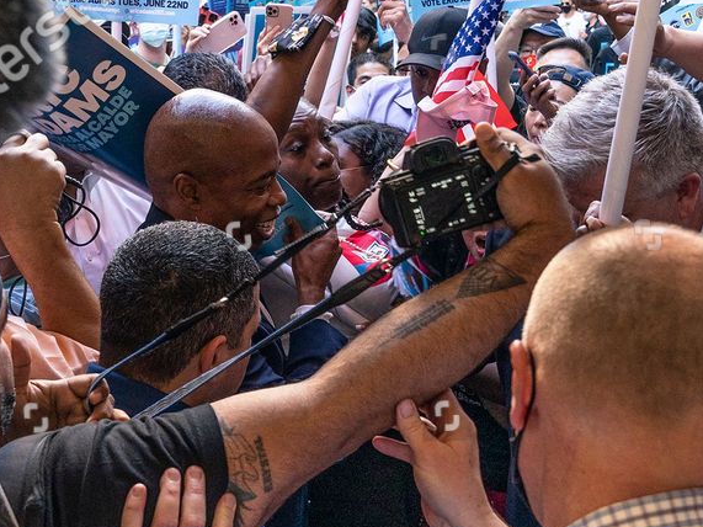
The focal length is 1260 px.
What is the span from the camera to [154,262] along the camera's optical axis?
2449mm

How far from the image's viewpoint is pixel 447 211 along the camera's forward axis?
2166mm

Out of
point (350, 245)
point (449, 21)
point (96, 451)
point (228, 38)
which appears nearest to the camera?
point (96, 451)

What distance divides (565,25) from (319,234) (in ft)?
21.0

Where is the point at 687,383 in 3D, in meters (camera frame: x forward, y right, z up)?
(1.42, 0.37, -0.13)

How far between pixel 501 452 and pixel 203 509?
1.58 meters

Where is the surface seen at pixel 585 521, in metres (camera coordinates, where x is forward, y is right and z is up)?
(1.41, 0.26, -0.29)

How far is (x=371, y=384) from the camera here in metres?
1.99

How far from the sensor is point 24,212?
3106 millimetres

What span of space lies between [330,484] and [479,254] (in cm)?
70

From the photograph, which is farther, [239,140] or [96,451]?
[239,140]

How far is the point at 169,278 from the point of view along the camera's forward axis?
2.43 m

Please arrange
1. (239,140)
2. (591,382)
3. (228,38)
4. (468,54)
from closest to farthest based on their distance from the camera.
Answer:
(591,382) < (239,140) < (468,54) < (228,38)

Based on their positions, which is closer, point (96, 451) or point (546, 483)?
point (546, 483)

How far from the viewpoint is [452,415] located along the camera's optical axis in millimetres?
2137

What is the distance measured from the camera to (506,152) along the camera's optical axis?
2.16m

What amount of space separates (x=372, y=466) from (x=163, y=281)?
0.90 metres

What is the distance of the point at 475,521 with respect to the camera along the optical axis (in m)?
2.02

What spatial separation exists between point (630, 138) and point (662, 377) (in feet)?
3.72

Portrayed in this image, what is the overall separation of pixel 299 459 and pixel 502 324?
44 cm

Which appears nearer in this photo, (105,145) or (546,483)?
(546,483)

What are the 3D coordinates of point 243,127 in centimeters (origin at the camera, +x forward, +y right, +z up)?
(332, -29, 36)

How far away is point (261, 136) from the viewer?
335 centimetres
